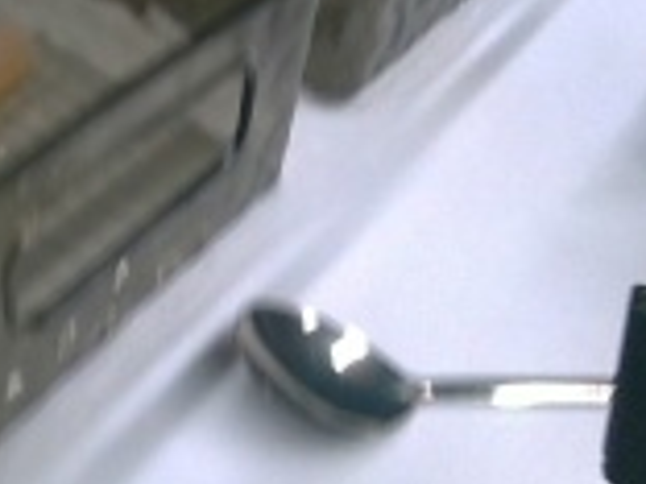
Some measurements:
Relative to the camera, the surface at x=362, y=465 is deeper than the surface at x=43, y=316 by 2.8 centimetres.
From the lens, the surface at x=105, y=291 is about 20.7 centimetres away.
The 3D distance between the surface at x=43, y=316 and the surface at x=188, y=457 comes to 4.8 centimetres.
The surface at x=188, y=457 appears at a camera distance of 20.5 centimetres.
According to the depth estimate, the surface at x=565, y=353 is 25.1 centimetres from the camera.
